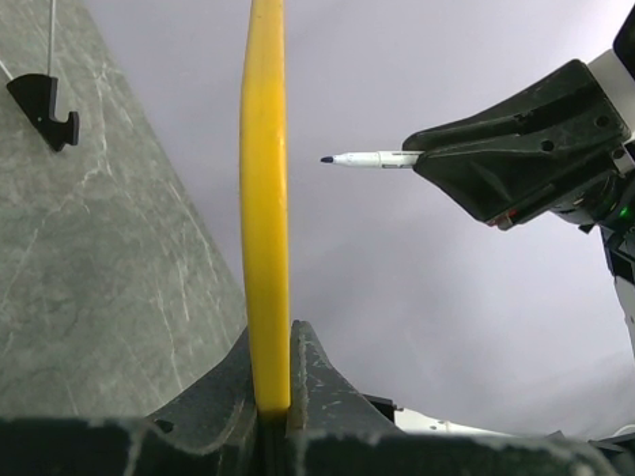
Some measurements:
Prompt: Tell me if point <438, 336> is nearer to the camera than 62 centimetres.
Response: no

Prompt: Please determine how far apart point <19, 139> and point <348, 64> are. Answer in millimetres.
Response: approx. 444 millimetres

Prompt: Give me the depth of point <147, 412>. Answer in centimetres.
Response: approx. 42.6 centimetres

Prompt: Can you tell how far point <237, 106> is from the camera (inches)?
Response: approx. 30.5 inches

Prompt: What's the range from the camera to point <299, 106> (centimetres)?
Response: approx. 76.2 centimetres

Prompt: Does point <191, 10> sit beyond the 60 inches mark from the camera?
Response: no

